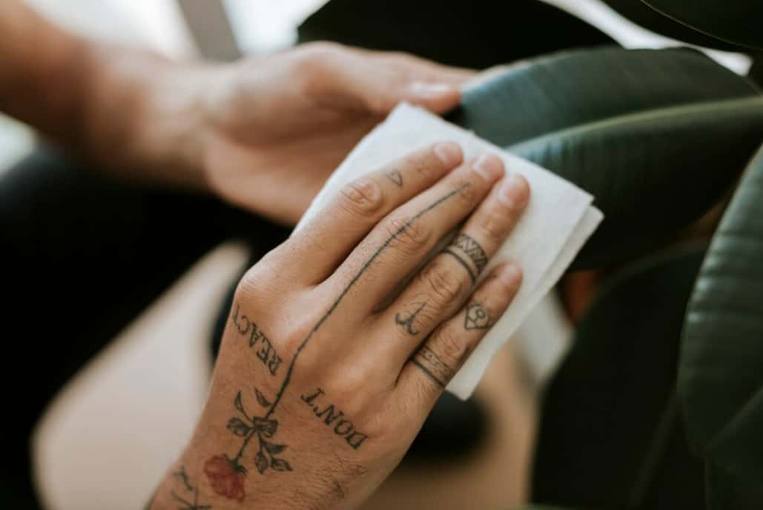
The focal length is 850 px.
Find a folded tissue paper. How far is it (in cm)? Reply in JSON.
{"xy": [527, 240], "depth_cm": 36.1}
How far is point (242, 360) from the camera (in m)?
0.35
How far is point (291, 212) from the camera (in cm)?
49.4
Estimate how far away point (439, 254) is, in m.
0.36
